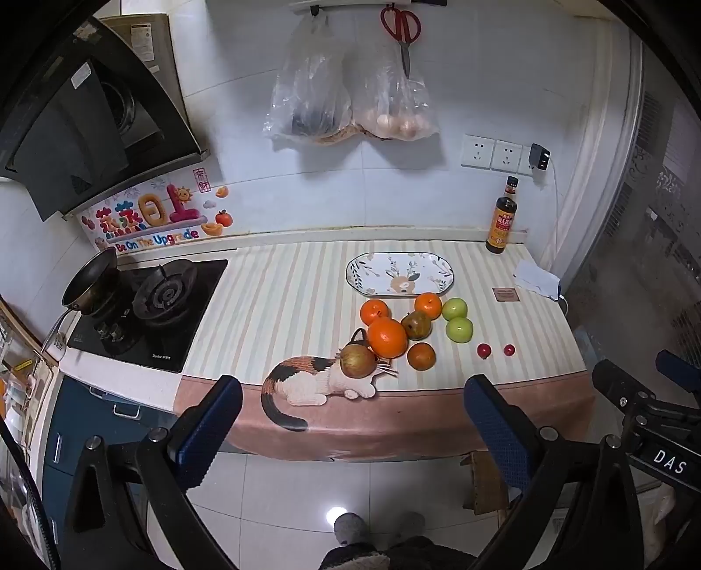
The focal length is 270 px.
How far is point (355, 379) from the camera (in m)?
0.53
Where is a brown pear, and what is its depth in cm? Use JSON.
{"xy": [358, 361], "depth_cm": 50.4}
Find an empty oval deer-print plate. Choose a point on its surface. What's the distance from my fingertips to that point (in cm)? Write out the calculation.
Where the fingertips would meet: at (351, 368), depth ≈ 13.1 cm
Empty oval deer-print plate: at (364, 281), depth ≈ 71.0 cm
Forward = object depth - fingertip depth = 71.0 - 13.1 = 57.9 cm
Right of the fingertips ≈ 3.4 cm
Down from the fingertips ≈ -7.8 cm
Distance = √(forward² + right² + down²) = √(57.9² + 3.4² + (-7.8)²) = 58.5 cm
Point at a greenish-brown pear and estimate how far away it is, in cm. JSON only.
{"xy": [416, 325], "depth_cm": 54.9}
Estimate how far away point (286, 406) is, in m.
0.50
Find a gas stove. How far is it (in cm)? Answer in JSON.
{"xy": [149, 307], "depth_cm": 67.3}
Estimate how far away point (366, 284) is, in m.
0.70
